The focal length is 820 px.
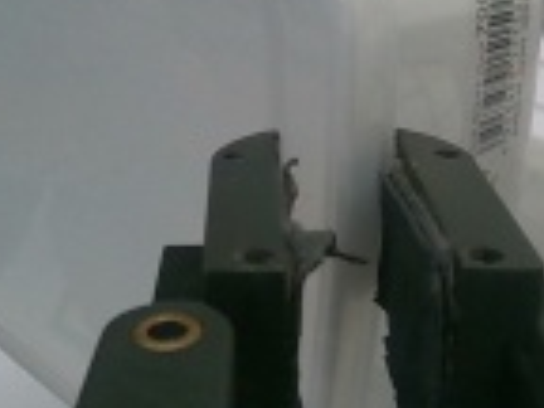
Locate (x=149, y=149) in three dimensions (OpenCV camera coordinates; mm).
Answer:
(-23, -11, 156)

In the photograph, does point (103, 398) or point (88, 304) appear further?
point (88, 304)

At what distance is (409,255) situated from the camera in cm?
8.7

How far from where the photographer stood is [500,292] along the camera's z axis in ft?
0.24

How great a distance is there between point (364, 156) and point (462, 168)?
14mm

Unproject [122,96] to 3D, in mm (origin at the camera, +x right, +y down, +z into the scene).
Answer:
(-29, -21, 156)

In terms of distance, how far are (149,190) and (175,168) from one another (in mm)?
12

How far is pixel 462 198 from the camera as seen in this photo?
8.7 centimetres

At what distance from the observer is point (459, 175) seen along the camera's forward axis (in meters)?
0.09

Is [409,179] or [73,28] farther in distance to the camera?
[73,28]

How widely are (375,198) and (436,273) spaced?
3.1cm

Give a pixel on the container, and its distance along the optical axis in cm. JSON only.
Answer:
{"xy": [107, 43], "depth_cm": 15.3}

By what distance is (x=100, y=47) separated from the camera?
0.15m

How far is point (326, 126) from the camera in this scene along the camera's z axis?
0.10 meters

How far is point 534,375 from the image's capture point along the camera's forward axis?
0.223ft

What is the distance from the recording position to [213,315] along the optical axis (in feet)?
0.23

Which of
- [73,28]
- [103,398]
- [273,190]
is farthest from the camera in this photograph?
[73,28]
